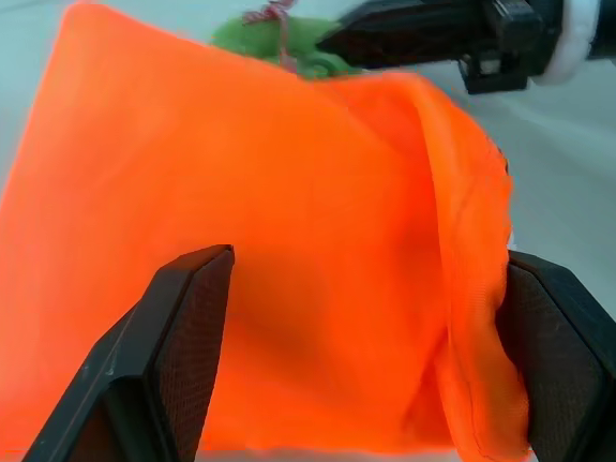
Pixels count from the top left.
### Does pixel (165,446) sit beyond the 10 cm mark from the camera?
no

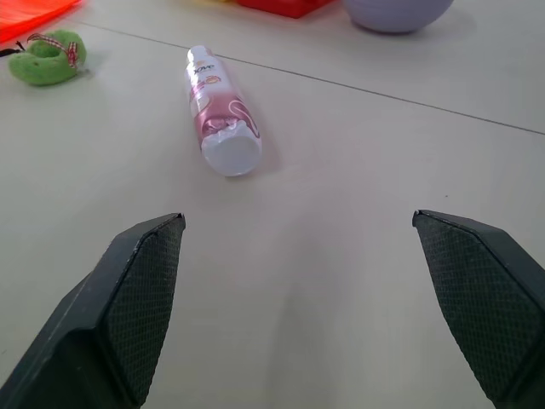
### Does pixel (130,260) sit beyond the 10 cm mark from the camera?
no

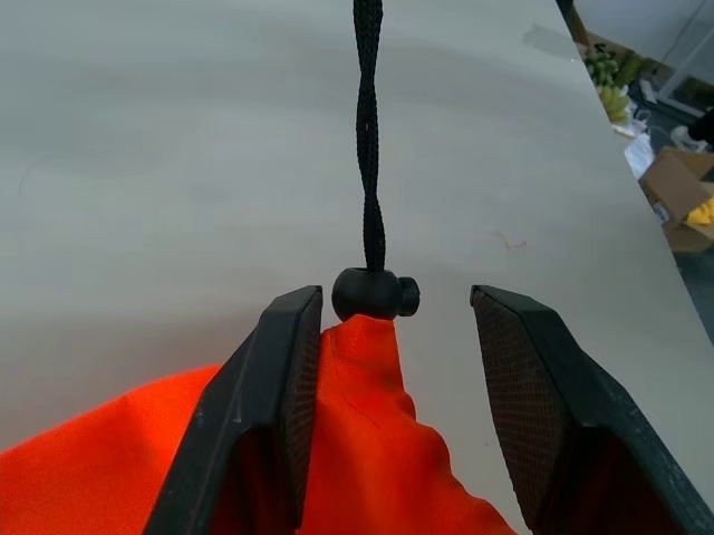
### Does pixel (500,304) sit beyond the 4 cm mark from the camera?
yes

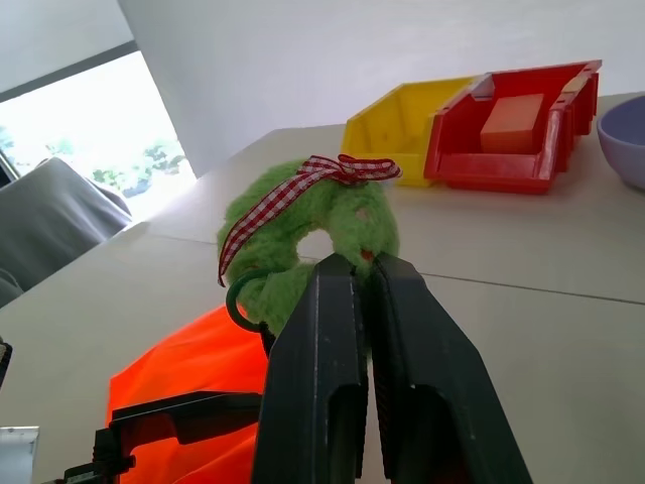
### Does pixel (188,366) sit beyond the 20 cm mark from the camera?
yes

